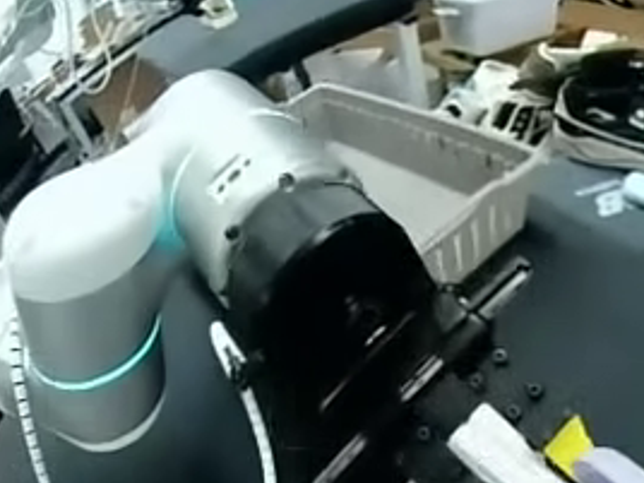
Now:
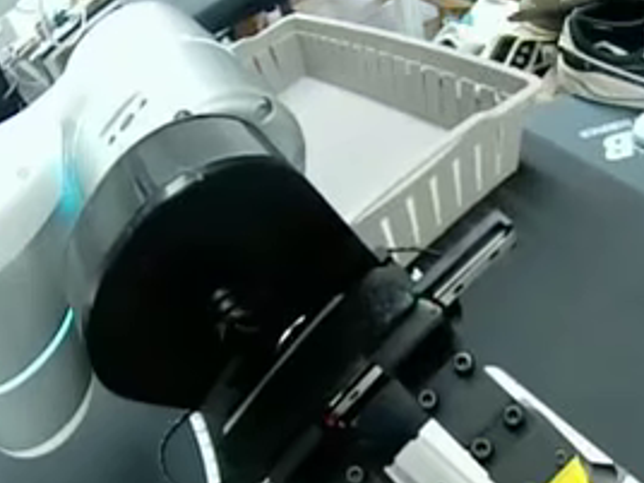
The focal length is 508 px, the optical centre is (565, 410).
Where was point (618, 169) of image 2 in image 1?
[610, 224]
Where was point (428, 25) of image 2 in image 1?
[432, 86]
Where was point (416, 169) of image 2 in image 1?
[443, 229]
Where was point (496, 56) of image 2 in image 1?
[498, 121]
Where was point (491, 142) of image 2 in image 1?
[502, 205]
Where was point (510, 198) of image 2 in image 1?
[518, 251]
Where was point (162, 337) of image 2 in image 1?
[305, 325]
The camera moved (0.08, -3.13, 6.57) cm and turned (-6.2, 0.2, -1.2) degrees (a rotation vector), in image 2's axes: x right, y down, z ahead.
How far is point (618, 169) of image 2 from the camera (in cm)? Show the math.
Same point in image 1: (610, 224)
Lens distortion: too large to triangulate
Depth ~ 52.8 cm
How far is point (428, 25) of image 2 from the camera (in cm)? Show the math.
Same point in image 1: (432, 86)
Lens distortion: too large to triangulate
Depth ~ 124.0 cm
